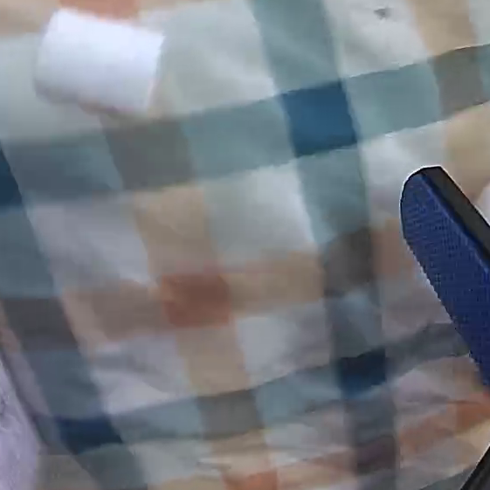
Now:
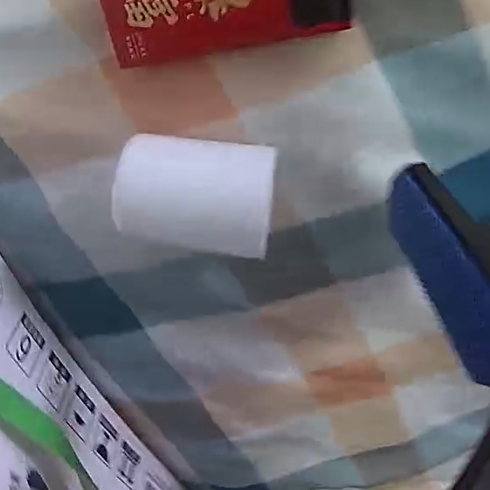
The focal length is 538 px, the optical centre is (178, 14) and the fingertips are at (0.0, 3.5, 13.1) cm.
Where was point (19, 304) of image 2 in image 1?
out of view
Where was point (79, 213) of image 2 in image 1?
out of view
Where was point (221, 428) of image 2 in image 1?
[75, 336]
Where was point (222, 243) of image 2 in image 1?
[114, 101]
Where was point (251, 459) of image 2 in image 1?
[98, 384]
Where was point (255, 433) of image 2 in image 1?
[106, 349]
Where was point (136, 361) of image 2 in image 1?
[10, 243]
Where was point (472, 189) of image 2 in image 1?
[311, 114]
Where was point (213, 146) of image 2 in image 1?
[118, 25]
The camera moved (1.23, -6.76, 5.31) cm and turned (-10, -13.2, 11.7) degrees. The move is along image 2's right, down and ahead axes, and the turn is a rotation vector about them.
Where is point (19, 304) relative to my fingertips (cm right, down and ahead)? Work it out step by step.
Match in image 1: out of view, so can't triangulate
Depth ≈ 17.0 cm
Right of the camera ≈ -5.8 cm
Down from the camera ≈ 10.6 cm
Offset = (right, down, depth) - fingertips = (-5.8, 10.6, 17.0) - (0.0, 3.5, 13.1) = (-5.8, 7.1, 3.9) cm
Between the fingers? no
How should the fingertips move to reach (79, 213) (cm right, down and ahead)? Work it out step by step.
Match in image 1: out of view, so can't triangulate
Depth ≈ 16.8 cm
Right of the camera ≈ -3.3 cm
Down from the camera ≈ 6.6 cm
Offset = (right, down, depth) - fingertips = (-3.3, 6.6, 16.8) - (0.0, 3.5, 13.1) = (-3.3, 3.1, 3.7) cm
Between the fingers? no
